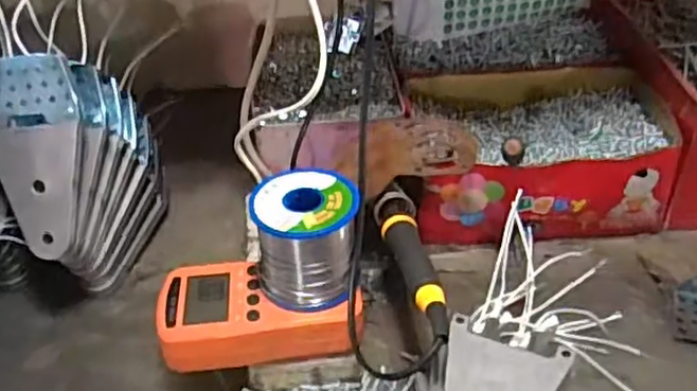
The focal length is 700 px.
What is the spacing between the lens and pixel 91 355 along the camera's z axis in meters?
0.489

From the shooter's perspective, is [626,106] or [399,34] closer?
[626,106]

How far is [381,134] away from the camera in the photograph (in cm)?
54.8

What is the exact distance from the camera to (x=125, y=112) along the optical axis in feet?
1.759

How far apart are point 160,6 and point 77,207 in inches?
12.61

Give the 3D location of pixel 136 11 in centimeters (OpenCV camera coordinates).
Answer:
(-22.4, -19.5, 72.7)

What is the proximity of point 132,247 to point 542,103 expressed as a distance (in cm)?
38.9

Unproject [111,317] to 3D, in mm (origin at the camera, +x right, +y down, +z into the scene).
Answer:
(-176, 91, 516)

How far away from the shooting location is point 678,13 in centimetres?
68.5

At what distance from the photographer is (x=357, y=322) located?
431 millimetres

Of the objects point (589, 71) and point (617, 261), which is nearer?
point (617, 261)

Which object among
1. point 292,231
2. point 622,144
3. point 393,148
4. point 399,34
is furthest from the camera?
point 399,34

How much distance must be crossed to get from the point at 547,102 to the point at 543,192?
13.9 cm

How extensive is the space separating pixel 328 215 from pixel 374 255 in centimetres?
14.4

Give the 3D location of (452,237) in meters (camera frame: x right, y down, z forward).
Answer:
(0.085, 0.034, 0.571)

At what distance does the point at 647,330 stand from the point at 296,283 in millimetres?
251

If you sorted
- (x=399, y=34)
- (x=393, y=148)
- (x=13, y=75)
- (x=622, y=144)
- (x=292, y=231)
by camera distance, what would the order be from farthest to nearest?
(x=399, y=34), (x=622, y=144), (x=393, y=148), (x=13, y=75), (x=292, y=231)

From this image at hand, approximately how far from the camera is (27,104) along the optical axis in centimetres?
45.6

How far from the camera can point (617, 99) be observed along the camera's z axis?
636 mm

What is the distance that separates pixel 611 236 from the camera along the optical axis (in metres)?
0.584

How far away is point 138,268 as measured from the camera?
1.841 ft

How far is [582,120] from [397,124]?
0.182 m

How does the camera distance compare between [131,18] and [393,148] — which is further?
[131,18]
